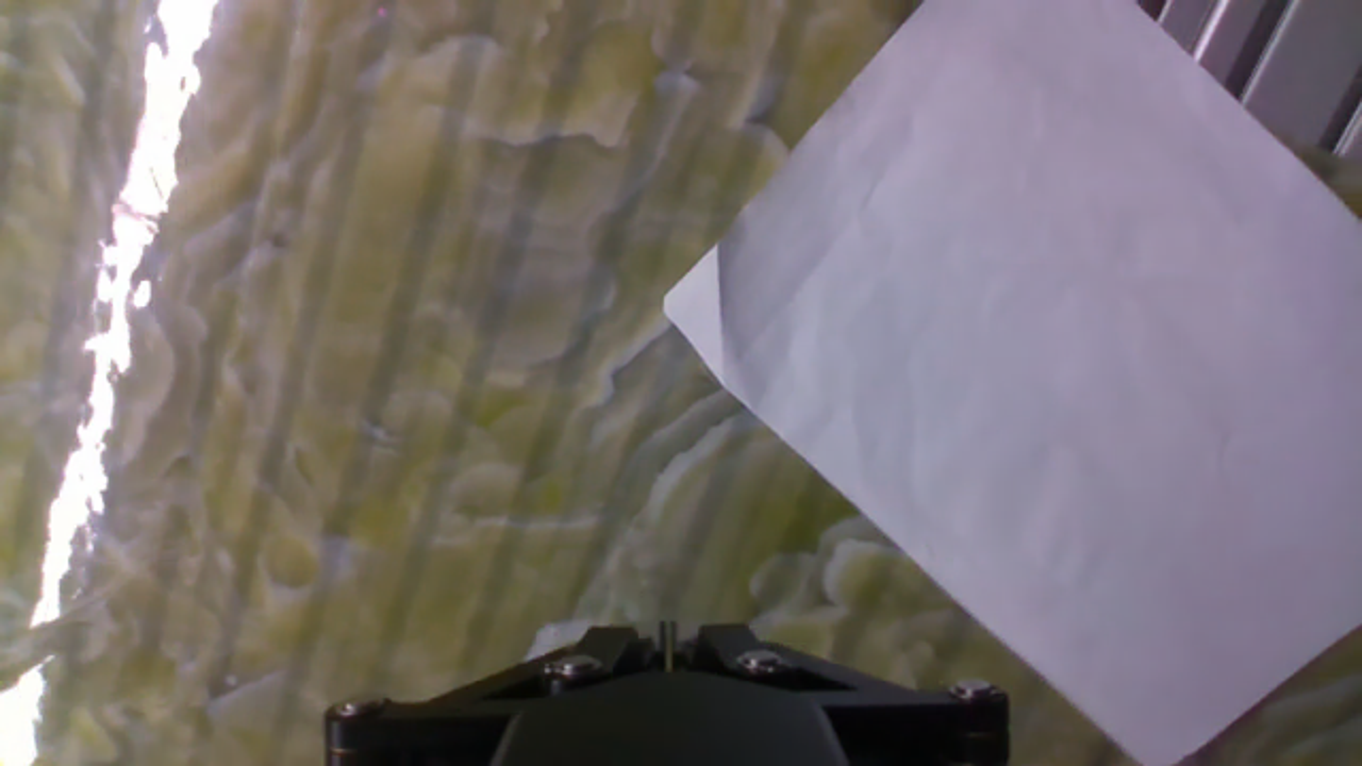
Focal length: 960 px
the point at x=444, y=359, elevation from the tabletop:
0.0 centimeters.
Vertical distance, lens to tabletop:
42.1 centimeters.
